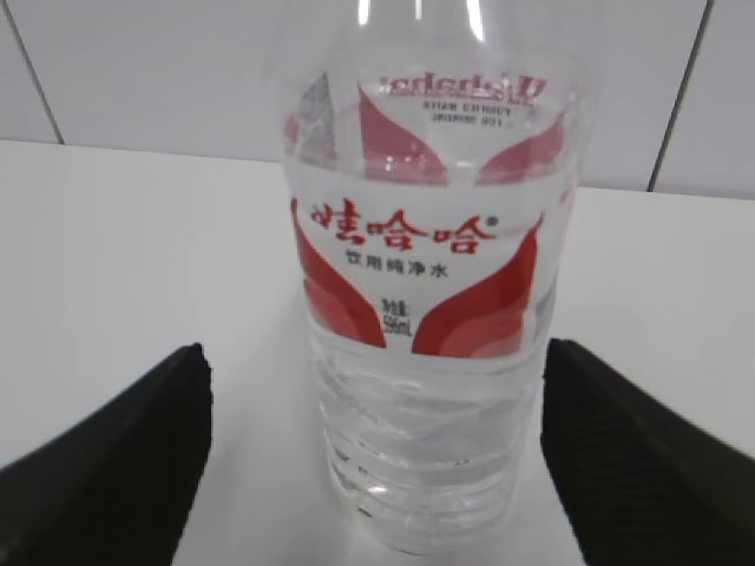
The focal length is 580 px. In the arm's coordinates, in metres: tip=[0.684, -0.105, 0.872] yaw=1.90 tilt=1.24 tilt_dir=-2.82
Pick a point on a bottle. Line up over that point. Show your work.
Bottle: at (429, 354)
Going straight down, the gripper lands at: (371, 560)
Offset right in the picture ≈ 0.013 m
Offset up in the picture ≈ 0.009 m
Picture right, in the arm's axes = (cos(yaw), sin(yaw)) = (cos(1.90), sin(1.90)) = (-0.323, 0.946)
Picture up, in the arm's axes = (-sin(yaw), cos(yaw)) = (-0.946, -0.323)
Move = offset right · picture right + offset up · picture up = 0.013 · (-0.323, 0.946) + 0.009 · (-0.946, -0.323) = (-0.013, 0.009) m
New position = tip + move = (0.684, -0.105) + (-0.013, 0.009) = (0.671, -0.096) m
Distance to move = √((-0.013)² + 0.009²) = 0.016 m
Lined up to begin with (within 0.02 m)? 0.016 < 0.02, so yes
